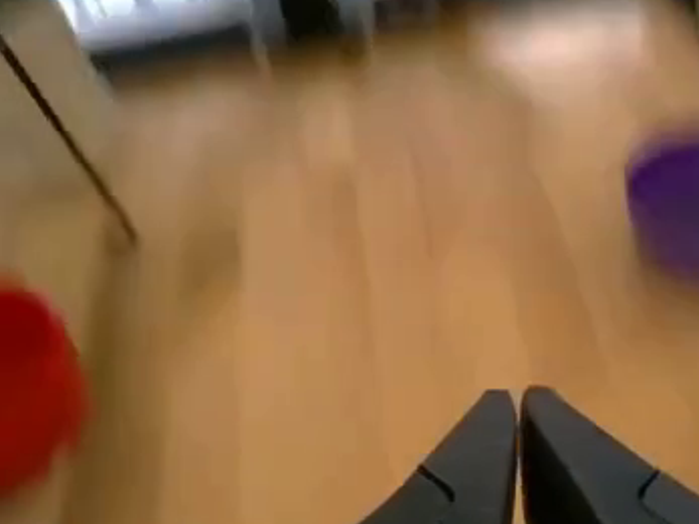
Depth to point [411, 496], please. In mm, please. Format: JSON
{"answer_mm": 66}
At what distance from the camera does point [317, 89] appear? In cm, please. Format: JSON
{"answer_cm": 67.0}
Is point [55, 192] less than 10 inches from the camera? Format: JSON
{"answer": false}
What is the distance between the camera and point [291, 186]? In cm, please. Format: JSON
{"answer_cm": 57.6}
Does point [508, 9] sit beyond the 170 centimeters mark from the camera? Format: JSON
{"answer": false}
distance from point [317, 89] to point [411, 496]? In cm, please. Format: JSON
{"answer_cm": 63.5}
